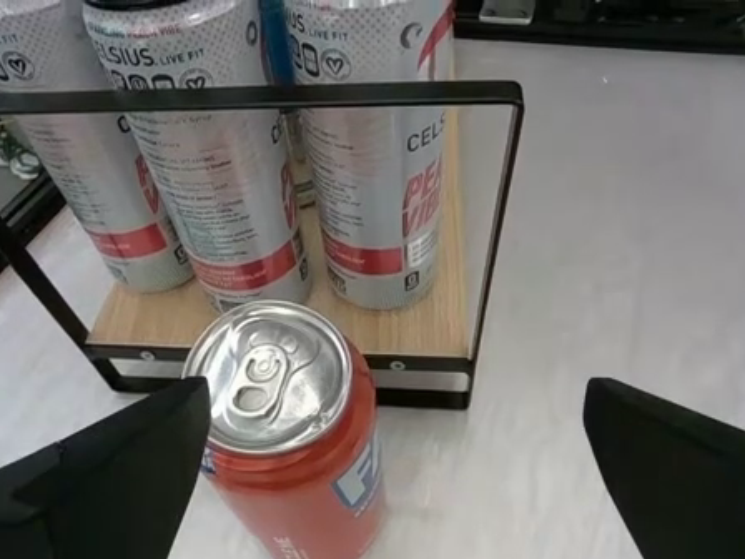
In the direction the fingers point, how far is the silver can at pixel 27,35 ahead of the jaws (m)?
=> ~0.109 m
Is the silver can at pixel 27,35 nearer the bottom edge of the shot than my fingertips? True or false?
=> False
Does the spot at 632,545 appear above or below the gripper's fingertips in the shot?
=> Below
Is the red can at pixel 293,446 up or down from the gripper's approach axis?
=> Down
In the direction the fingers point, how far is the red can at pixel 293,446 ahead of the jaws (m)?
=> ~0.031 m
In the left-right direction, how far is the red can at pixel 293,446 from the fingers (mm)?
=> 24 mm to the left
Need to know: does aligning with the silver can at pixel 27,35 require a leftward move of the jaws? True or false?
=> True
